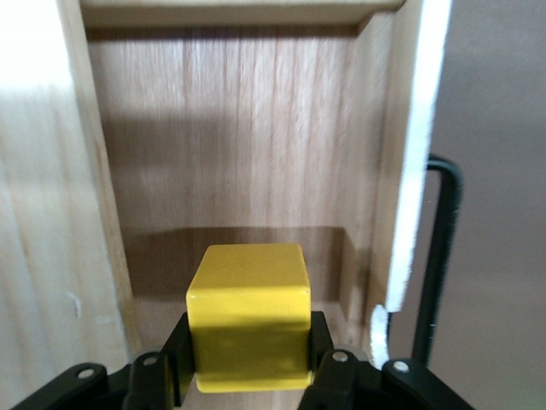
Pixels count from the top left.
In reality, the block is 2.0 inches wide.
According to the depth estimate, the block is 5.2 inches from the camera.
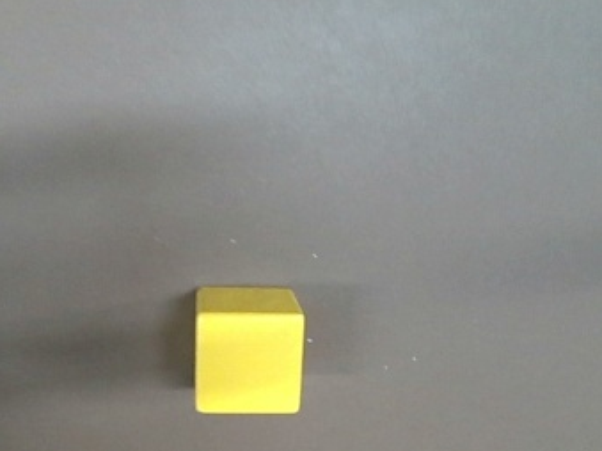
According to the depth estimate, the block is 13.0 inches from the camera.
